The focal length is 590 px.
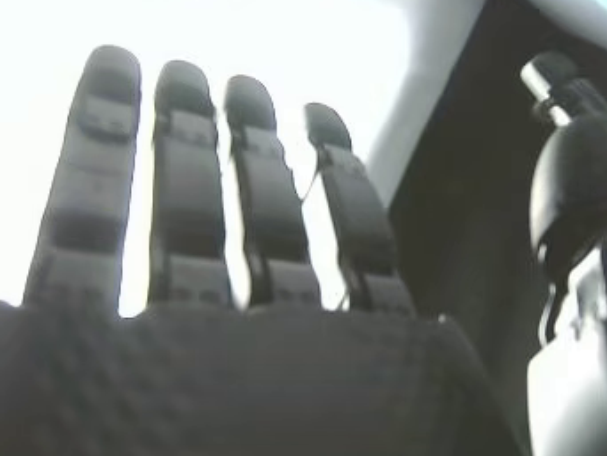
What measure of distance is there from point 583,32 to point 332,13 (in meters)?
0.355

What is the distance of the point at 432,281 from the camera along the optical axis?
0.883 m

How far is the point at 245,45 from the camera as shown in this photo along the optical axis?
0.594 meters

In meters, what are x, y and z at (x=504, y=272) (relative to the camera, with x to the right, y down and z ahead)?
(0.305, 0.067, 0.865)

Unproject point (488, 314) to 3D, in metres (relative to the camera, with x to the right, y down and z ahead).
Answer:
(0.283, 0.133, 0.873)

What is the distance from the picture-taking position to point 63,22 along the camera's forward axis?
1.629ft

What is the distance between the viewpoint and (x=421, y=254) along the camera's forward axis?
0.880m

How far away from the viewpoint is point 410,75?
74.4cm

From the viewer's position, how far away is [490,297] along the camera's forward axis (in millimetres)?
871

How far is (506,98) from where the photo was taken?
83.8 centimetres

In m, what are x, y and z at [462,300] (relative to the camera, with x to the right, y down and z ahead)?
(0.242, 0.111, 0.879)

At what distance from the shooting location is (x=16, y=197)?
54.5 cm

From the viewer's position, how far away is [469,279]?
0.875 m
